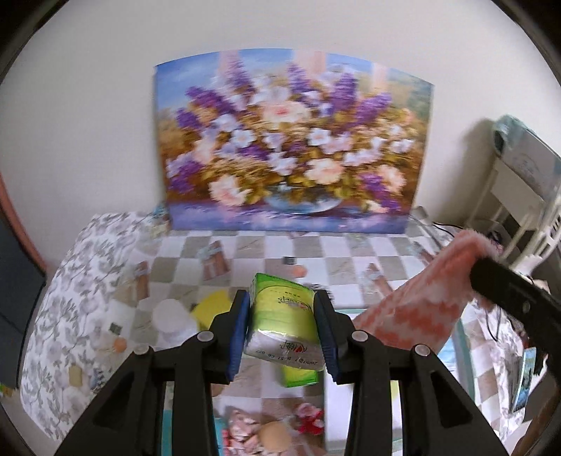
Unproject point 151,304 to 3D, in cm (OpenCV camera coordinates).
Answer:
(-24.5, 12.1, 34.8)

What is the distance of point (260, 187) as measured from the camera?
437mm

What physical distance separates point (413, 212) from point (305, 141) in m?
0.408

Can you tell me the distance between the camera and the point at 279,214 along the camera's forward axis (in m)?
0.471

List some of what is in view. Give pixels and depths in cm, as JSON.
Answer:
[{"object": "doll-like soft toy", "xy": [310, 418], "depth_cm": 21.2}, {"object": "green tissue pack", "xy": [282, 326], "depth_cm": 9.6}, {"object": "checked tablecloth", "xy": [316, 246], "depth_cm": 46.4}, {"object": "yellow sponge", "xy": [207, 309], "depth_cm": 32.4}]

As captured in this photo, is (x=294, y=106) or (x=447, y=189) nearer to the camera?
(x=294, y=106)

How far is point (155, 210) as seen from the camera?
0.494 meters

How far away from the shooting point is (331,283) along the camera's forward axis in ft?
1.299

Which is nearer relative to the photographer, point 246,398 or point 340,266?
point 246,398

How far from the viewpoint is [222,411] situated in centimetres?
23.3

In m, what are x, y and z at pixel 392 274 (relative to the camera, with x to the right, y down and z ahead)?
(0.241, 0.070, 0.410)

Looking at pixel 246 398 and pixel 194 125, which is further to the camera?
pixel 194 125

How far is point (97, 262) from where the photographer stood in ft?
1.318

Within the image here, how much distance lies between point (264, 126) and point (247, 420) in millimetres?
487

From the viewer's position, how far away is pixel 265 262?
1.411 ft

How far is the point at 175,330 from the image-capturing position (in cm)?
22.5

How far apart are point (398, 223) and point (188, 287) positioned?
50.6cm

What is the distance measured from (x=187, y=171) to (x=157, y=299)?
0.883ft
